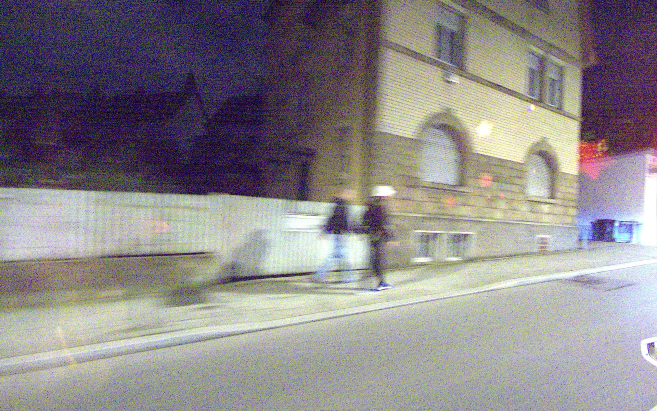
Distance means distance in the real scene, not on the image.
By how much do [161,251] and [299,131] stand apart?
22.3ft

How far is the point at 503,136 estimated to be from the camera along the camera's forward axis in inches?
401

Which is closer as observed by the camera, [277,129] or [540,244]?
[540,244]

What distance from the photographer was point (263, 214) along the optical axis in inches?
253

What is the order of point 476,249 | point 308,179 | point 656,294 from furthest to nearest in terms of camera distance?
point 308,179, point 476,249, point 656,294

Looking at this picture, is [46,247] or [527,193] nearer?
[46,247]

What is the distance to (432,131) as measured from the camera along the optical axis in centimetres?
896

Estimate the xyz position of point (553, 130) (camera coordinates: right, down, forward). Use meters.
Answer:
(7.69, -2.58, 11.67)

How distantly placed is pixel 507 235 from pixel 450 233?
2308mm

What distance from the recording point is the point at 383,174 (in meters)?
7.82

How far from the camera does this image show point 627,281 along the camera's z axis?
23.0ft

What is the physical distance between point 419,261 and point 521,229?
4.48 metres

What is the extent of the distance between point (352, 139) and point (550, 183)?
7.84 meters

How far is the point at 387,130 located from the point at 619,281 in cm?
584

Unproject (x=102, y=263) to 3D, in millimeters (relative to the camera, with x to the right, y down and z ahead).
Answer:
(-3381, 789, 4981)

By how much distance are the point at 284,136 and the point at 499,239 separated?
26.4 ft

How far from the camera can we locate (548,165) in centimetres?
1180

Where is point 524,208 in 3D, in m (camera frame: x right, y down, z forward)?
(6.23, 0.02, 10.84)

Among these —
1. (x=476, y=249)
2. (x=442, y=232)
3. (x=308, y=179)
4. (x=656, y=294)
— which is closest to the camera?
(x=656, y=294)

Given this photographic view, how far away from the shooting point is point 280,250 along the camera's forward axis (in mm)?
6584

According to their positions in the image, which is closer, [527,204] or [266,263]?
[266,263]

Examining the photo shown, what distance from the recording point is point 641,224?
1578 cm

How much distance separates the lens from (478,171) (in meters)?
9.58
